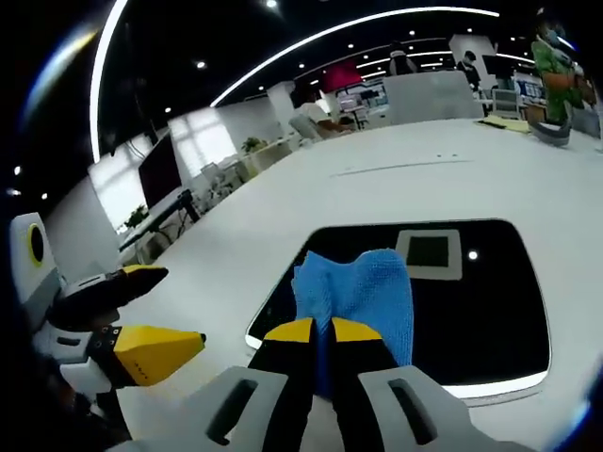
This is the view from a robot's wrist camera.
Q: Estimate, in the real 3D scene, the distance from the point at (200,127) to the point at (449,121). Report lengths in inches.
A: ~197.3in
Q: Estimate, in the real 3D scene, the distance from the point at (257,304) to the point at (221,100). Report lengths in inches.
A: ~225.4in
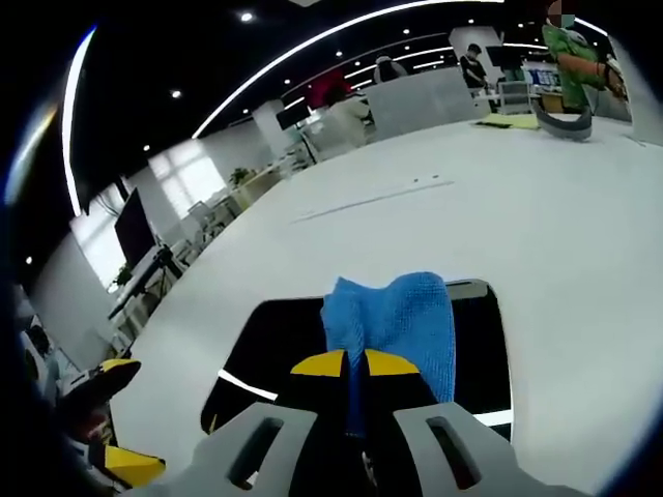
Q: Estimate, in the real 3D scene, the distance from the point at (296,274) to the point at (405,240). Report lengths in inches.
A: ~5.2in
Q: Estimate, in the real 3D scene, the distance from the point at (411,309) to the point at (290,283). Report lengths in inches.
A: ~6.5in
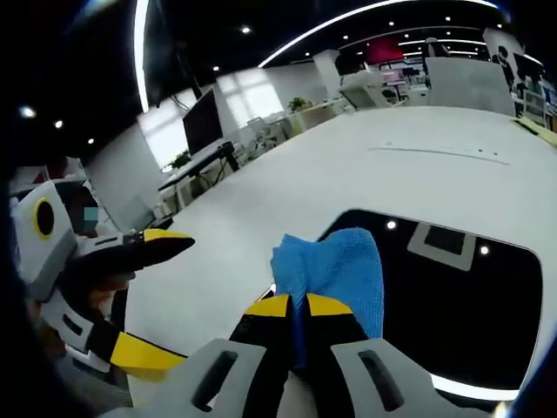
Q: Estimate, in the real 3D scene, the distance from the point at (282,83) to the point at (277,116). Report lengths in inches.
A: ~51.3in
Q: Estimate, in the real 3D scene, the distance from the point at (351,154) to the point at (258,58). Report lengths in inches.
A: ~206.2in
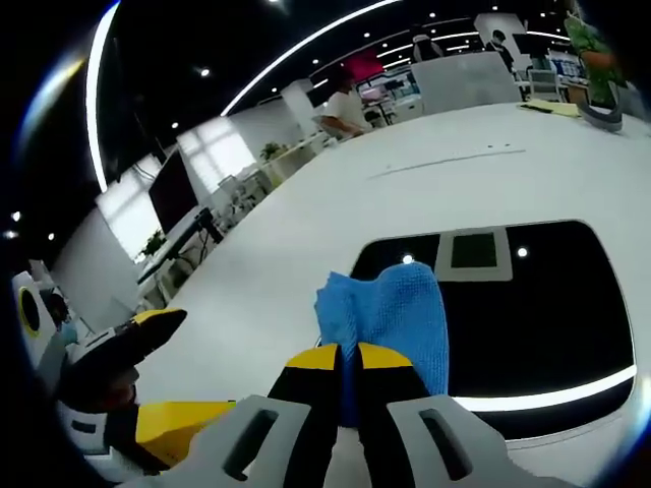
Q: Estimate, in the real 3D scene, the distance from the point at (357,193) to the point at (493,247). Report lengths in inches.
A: ~9.8in
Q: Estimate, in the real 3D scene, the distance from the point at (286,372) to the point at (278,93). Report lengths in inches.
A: ~257.0in
